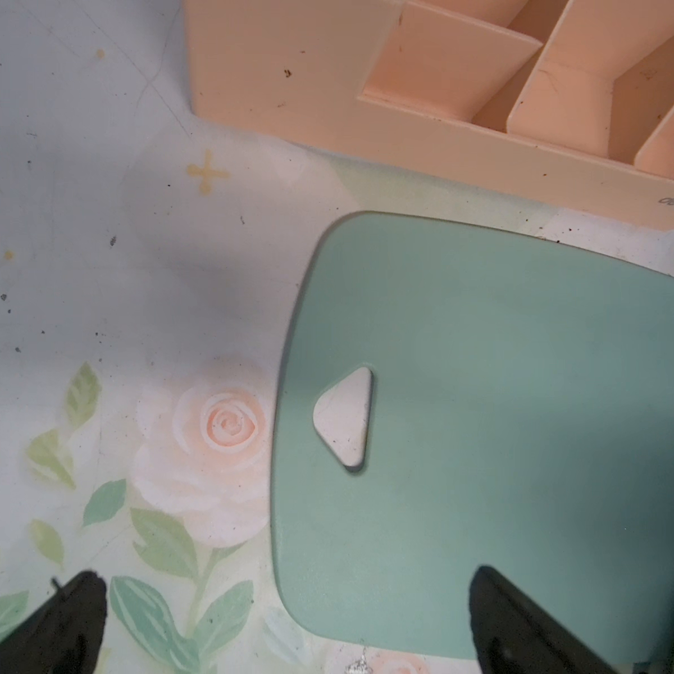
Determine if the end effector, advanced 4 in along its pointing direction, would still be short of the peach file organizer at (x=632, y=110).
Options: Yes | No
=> Yes
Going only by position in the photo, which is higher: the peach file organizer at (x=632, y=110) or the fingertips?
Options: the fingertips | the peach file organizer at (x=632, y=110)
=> the peach file organizer at (x=632, y=110)
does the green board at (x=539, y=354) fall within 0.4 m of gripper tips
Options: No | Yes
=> Yes
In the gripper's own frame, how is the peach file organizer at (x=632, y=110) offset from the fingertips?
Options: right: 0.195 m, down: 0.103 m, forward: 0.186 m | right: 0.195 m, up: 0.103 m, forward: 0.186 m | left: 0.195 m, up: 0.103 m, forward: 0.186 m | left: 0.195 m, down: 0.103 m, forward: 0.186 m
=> right: 0.195 m, up: 0.103 m, forward: 0.186 m
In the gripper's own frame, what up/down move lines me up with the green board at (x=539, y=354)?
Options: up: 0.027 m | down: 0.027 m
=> down: 0.027 m
